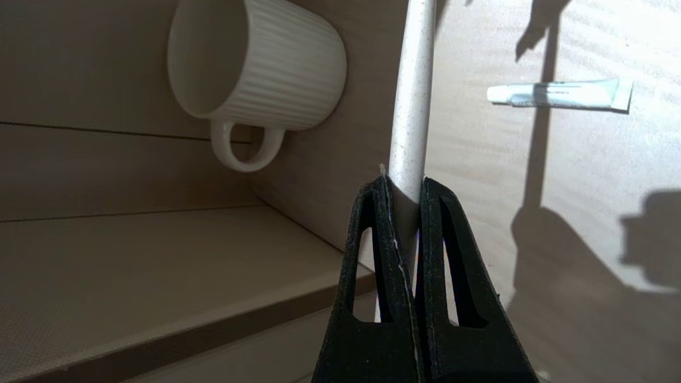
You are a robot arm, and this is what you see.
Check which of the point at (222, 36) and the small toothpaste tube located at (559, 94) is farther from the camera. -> point at (222, 36)
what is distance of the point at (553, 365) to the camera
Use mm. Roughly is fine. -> 236
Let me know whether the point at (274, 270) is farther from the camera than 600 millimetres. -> Nope
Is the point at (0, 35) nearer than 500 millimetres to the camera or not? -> Yep
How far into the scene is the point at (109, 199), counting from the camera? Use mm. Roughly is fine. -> 324
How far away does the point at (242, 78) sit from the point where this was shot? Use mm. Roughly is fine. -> 260
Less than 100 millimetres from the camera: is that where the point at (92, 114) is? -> Nope
